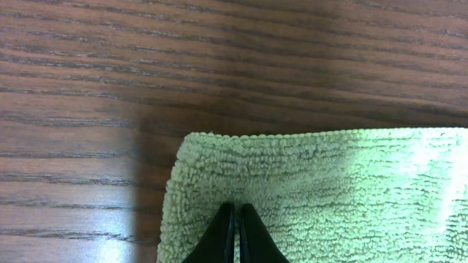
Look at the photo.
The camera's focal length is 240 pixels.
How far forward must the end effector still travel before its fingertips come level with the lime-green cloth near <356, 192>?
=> 0.8cm.
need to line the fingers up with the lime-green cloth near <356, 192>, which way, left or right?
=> Should be right.
